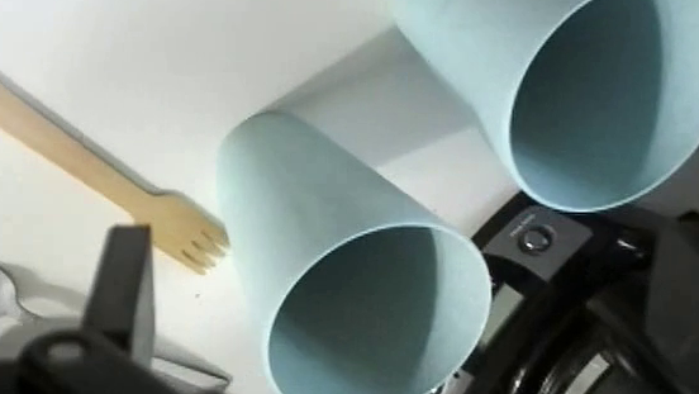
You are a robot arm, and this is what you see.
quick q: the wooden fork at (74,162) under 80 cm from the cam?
yes
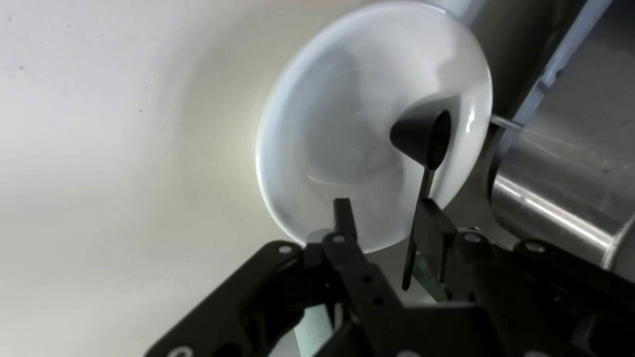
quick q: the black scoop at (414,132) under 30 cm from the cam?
yes
